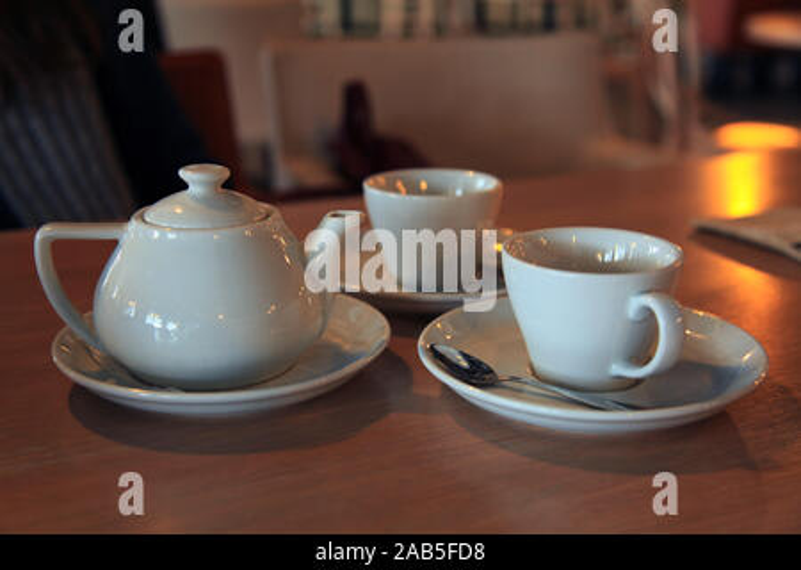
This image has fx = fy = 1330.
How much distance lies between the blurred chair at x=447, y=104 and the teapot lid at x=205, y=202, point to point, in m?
1.344
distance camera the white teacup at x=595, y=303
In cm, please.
56.9
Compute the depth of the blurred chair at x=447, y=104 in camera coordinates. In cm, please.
191.5
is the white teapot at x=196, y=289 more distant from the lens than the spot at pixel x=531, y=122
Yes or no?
No.
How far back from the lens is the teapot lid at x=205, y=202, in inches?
23.6
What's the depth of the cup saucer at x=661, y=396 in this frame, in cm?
60.1
